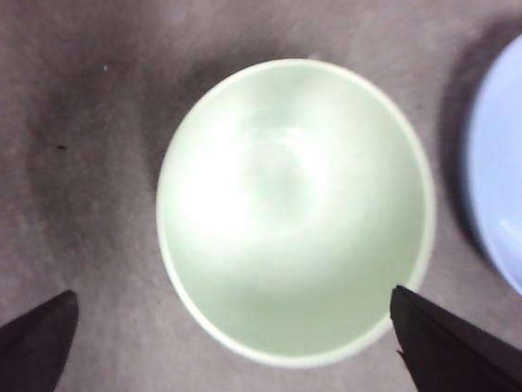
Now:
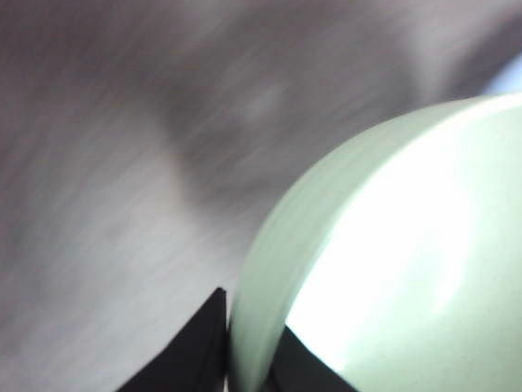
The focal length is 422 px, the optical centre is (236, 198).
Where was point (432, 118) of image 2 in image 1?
moved
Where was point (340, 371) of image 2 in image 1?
[391, 231]
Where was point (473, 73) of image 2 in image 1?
[476, 58]
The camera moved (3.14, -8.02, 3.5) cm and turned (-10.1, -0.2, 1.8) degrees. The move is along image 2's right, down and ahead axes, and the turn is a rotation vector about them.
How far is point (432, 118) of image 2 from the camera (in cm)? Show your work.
Match in image 1: it moved, so can't triangulate
Depth by eye ~ 8.3 cm
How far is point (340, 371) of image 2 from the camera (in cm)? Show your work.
Match in image 1: (391, 231)
Lens distortion: small
Without the rotation = (391, 231) rotated by (10.1, 0.2, -1.8) degrees = (393, 151)
Disparity in y = 151 - 371 = -220 px
Pixels from centre = 151 - 198 = -47 px
Depth = (focal length * move down - pixels from centre * move ahead) / disparity = (422 * (-8.02) - (-47) * 3.5) / (-220) = (-3384.44 - (-164.5)) / (-220) = -3219.94 / (-220) = 14.6 cm
